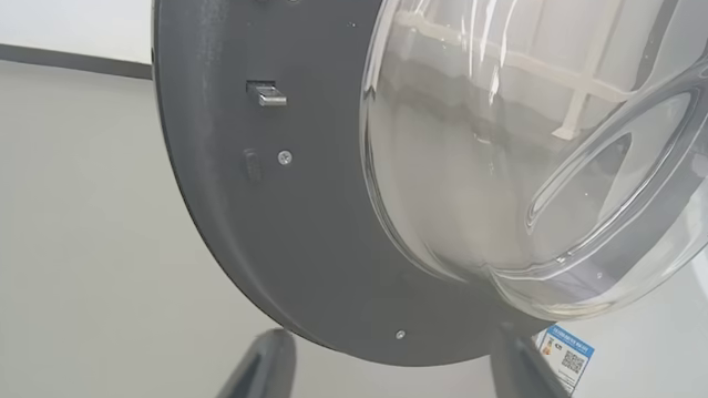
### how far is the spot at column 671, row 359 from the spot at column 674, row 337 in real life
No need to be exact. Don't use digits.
One inch.

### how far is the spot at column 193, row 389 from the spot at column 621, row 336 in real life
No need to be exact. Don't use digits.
Twenty inches.

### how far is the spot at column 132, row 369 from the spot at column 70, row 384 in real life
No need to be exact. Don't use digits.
Three inches.

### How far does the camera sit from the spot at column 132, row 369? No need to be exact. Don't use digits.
Twenty-seven inches.

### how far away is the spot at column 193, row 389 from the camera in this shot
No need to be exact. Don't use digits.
Twenty-six inches.

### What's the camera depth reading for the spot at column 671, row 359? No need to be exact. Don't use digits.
Twenty-two inches.

